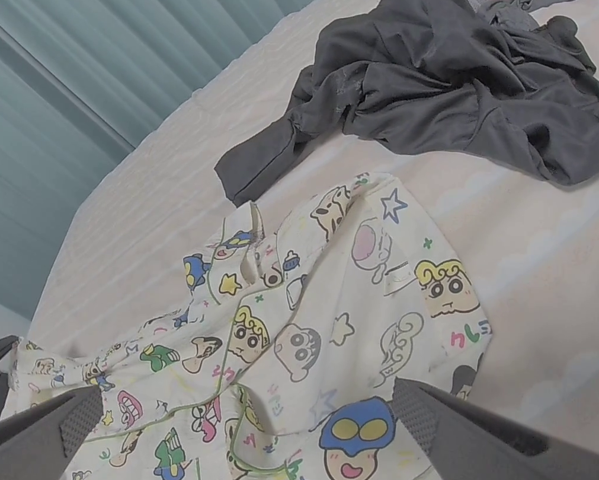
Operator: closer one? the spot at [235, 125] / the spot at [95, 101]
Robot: the spot at [235, 125]
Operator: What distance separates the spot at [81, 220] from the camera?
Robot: 39.1 inches
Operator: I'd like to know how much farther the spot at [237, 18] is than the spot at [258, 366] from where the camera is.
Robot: 36.0 inches
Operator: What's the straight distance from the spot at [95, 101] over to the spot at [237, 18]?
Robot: 29.8 inches
